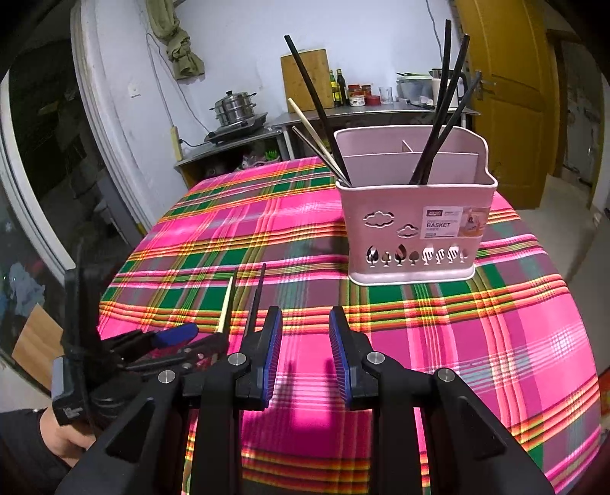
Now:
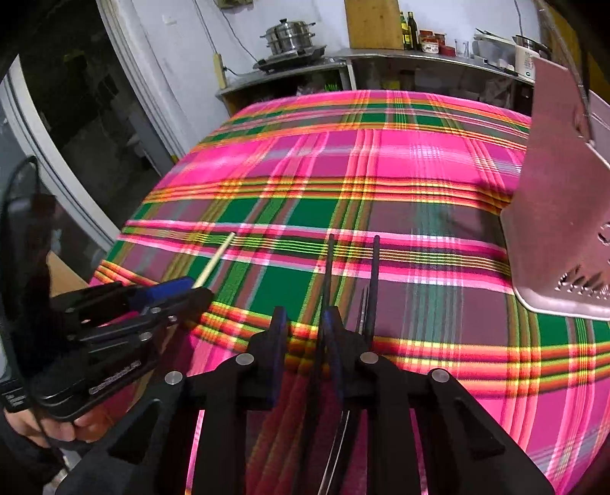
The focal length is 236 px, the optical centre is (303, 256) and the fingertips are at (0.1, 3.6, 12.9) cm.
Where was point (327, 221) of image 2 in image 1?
[240, 260]
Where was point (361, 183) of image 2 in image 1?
[262, 236]
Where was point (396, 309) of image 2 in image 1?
[270, 297]
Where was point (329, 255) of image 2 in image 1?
[239, 277]
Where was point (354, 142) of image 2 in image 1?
[264, 209]
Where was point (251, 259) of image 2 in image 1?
[200, 285]
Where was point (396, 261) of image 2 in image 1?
[273, 274]
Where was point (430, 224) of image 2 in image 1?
[296, 252]
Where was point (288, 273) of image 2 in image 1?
[219, 289]
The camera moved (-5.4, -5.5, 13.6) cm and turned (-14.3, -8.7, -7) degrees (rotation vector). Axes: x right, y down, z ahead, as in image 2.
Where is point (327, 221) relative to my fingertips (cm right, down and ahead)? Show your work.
Same point in image 1: (240, 260)
Lens distortion: too large to triangulate
Estimated depth ~ 18.6 cm
Right of the camera = (x - centre x) * depth / focal length = (327 - 303) * 18.6 / 236 = 1.9 cm
Down from the camera = (y - centre y) * depth / focal length = (221 - 256) * 18.6 / 236 = -2.8 cm
Offset = (right, down, depth) - fingertips = (1.9, -2.8, 18.6) - (0.1, 3.6, 12.9) = (1.8, -6.4, 5.7) cm
Between the fingers? no
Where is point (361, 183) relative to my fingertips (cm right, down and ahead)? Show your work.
Same point in image 1: (262, 236)
Lens distortion: too large to triangulate
Estimated depth ~ 20.3 cm
Right of the camera ~ 5.3 cm
Down from the camera ~ -6.7 cm
Offset = (right, down, depth) - fingertips = (5.3, -6.7, 20.3) - (0.1, 3.6, 12.9) = (5.2, -10.3, 7.4) cm
Between the fingers? no
